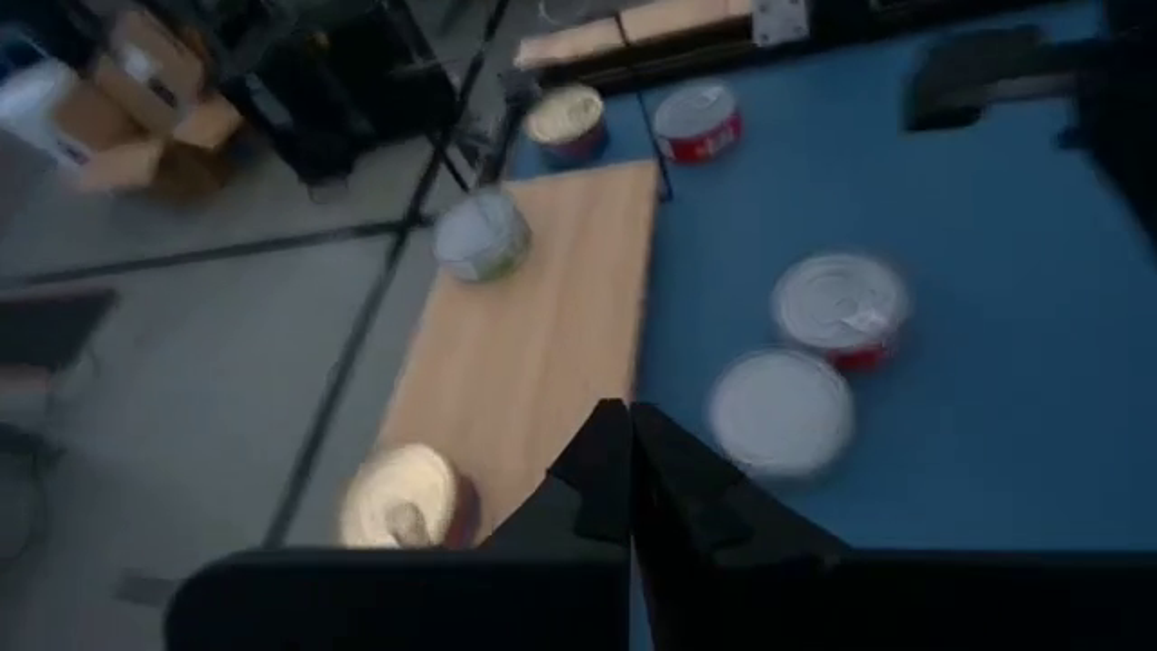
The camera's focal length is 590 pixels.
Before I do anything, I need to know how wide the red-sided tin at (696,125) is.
2.9 inches.

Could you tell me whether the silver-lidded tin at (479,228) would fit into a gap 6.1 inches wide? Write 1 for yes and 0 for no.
1

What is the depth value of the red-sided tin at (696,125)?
21.1 inches.

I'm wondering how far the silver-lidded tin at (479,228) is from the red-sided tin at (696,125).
8.7 inches.

